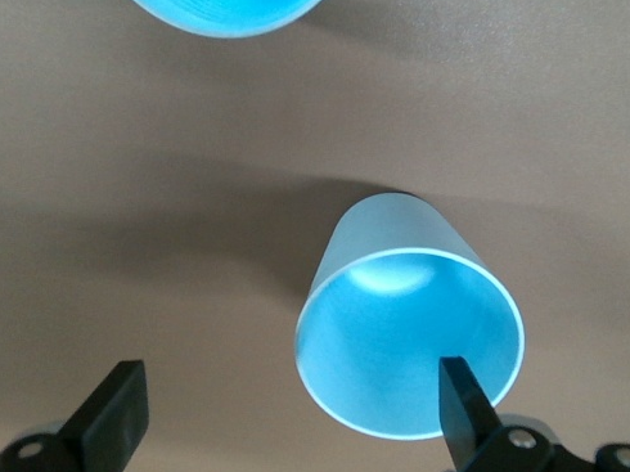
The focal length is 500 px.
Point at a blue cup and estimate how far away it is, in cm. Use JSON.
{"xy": [405, 297], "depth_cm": 24.7}
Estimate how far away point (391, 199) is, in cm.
22.4
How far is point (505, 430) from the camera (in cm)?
10.7
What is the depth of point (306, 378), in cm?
17.4
